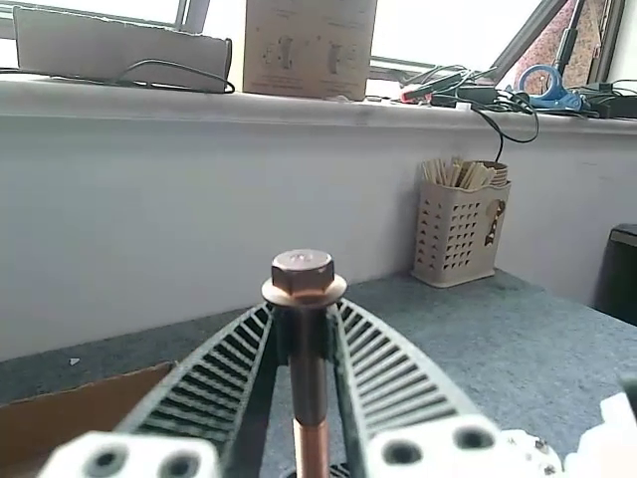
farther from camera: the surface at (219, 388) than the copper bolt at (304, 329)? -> No
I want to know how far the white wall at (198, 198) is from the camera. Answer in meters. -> ~0.505 m
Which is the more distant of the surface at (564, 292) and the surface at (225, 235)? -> The surface at (564, 292)
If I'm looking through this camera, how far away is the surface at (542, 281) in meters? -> ~0.971 m
